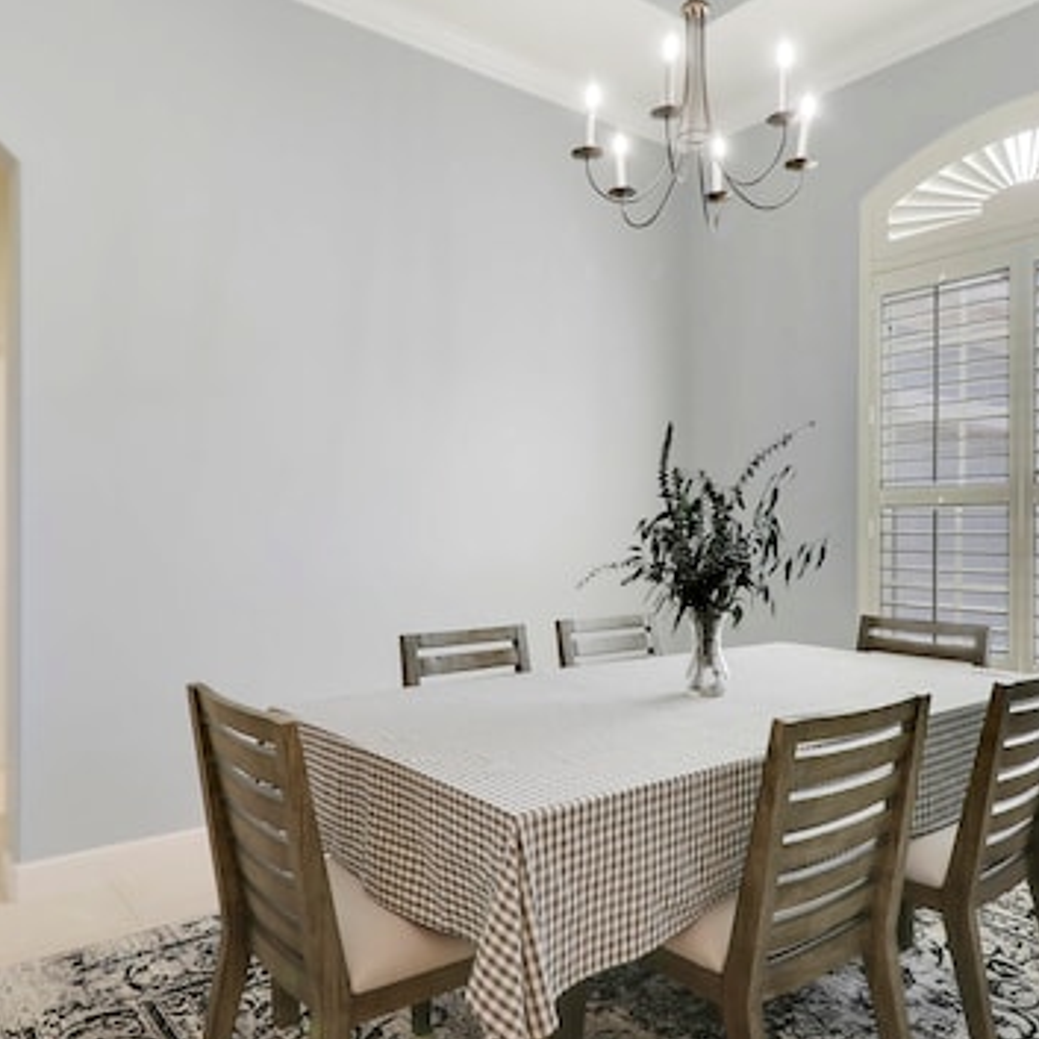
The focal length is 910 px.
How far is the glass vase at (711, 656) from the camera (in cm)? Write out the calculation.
Edge pixels: (712, 617), (707, 696)
True span ≈ 20.3 cm
Span in pixels = sqrt((712 - 707)^2 + (696 - 617)^2) = 79 px
Depth = focal length * true span / span in pixels = 910 * 20.3 / 79 = 233.8 cm
